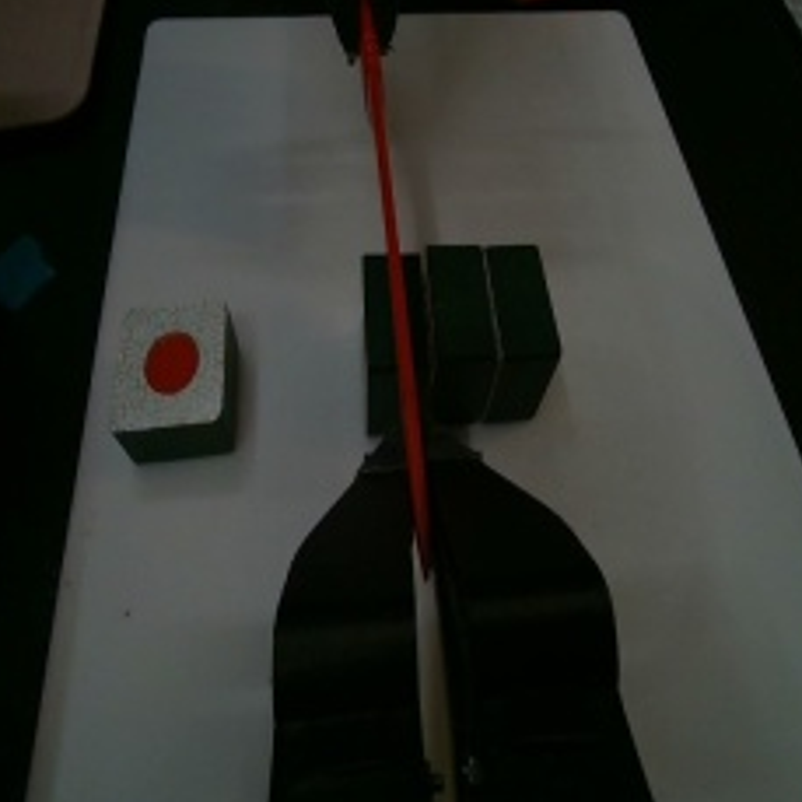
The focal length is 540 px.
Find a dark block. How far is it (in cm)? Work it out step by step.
Location: (523, 302)
Endpoints: (500, 334), (560, 335)
Span in the image = sqrt((560 - 500)**2 + (335 - 334)**2) = 60 px
Physical span ~ 2.0 cm
Distance from the camera = focal length * physical span / span in the image = 540 * 2.0 / 60 = 18.0 cm
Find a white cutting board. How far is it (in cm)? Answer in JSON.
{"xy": [663, 436], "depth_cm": 20.7}
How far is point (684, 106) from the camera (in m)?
0.286
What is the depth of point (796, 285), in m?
0.237
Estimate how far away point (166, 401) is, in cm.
18.0
